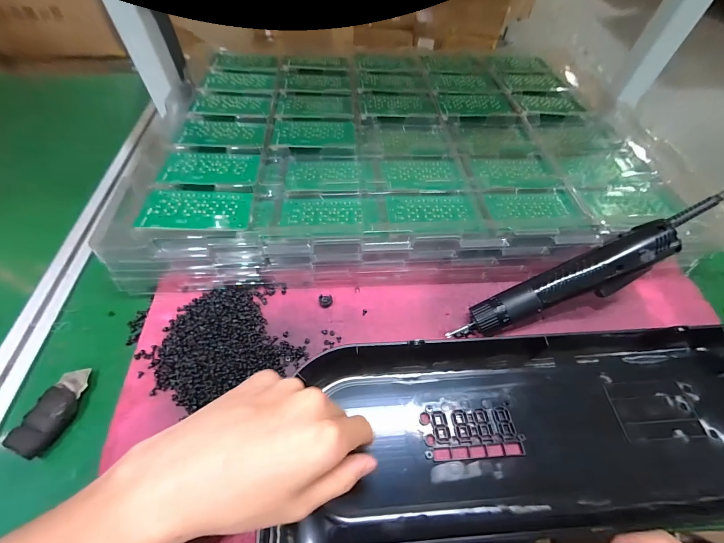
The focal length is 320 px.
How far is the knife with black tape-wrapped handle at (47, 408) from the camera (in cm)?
28.8
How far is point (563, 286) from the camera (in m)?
0.306
